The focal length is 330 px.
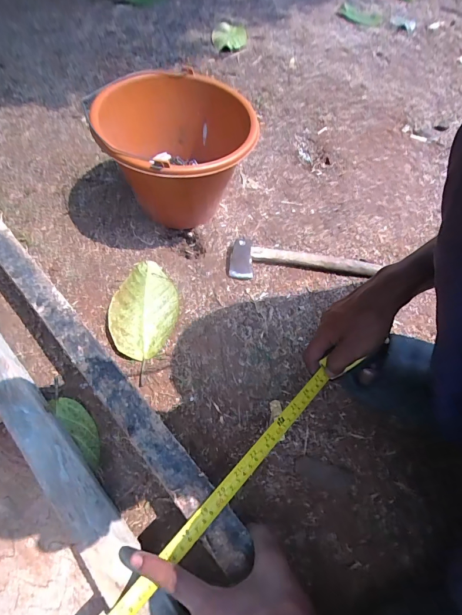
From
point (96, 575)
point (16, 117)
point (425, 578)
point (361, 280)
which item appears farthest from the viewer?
point (16, 117)

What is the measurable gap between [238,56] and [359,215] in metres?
0.683

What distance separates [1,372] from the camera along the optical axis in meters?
0.386

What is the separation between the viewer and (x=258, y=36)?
3.516 feet

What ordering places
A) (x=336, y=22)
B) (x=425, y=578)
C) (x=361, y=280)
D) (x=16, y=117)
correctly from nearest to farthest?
1. (x=425, y=578)
2. (x=361, y=280)
3. (x=16, y=117)
4. (x=336, y=22)

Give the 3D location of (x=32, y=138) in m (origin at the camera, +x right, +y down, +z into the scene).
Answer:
(-0.426, -0.364, 0.710)

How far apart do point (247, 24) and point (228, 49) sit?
21.2cm

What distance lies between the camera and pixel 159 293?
523mm

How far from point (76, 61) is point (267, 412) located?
1039 millimetres

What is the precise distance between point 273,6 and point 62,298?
137.2 cm

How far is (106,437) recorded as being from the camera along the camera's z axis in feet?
1.425

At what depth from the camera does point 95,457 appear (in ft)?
1.370

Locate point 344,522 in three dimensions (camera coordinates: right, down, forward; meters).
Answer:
(0.134, 0.254, 0.390)

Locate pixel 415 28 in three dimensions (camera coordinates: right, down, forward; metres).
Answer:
(0.662, -1.004, 1.187)

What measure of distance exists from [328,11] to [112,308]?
4.580 ft

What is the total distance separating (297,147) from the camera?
2.586 feet

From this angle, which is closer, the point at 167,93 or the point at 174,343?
the point at 174,343

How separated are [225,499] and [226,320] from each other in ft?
0.833

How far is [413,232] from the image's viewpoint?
0.659 meters

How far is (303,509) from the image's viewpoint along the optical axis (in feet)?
1.295

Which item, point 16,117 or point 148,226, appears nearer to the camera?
point 148,226

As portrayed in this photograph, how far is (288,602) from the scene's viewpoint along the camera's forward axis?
10.40 inches

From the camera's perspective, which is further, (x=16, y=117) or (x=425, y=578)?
(x=16, y=117)
